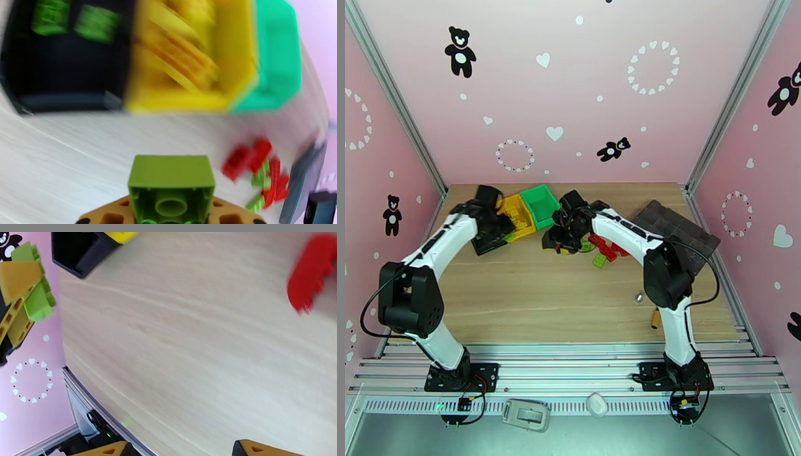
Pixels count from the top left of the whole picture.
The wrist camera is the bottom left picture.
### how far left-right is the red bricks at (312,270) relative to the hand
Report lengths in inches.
right 3.2

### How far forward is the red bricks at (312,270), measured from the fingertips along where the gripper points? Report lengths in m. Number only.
0.049

